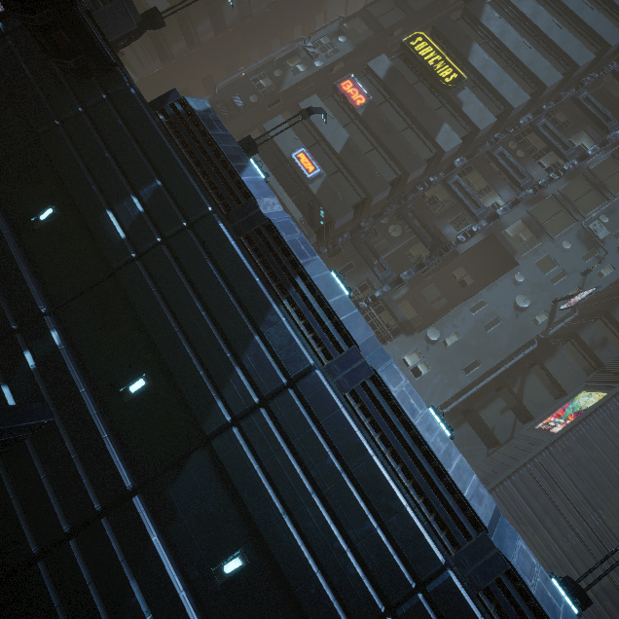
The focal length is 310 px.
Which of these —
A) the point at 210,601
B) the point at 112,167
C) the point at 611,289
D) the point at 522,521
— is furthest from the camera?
the point at 611,289

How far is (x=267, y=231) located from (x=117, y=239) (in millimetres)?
4759

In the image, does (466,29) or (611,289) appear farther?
(611,289)

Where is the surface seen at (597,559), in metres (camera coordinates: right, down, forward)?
(15.99, 13.87, 17.27)

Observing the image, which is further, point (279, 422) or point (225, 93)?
point (225, 93)

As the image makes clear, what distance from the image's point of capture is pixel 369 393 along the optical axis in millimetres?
9399

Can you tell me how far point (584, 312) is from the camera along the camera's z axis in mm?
25292

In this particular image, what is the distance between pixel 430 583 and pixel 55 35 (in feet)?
62.8

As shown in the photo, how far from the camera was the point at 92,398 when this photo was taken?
30.1ft

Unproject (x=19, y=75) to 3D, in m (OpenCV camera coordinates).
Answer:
(-10.57, -8.55, 11.40)

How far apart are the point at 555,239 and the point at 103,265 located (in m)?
27.7

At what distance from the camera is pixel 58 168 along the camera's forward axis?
10547mm

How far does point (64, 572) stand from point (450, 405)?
21454mm

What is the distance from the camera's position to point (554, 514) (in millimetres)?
17776

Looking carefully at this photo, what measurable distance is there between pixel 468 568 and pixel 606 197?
27.8 meters

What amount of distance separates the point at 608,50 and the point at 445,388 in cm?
2725

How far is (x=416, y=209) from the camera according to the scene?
21488 millimetres

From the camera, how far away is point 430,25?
26945 mm

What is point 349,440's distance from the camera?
851 centimetres

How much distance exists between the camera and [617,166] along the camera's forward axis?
23856 mm

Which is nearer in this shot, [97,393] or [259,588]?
[259,588]

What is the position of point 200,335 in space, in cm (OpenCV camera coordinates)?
(-324, 76, 923)

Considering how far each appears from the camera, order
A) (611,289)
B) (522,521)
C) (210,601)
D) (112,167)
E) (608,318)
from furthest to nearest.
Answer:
(611,289)
(608,318)
(522,521)
(112,167)
(210,601)
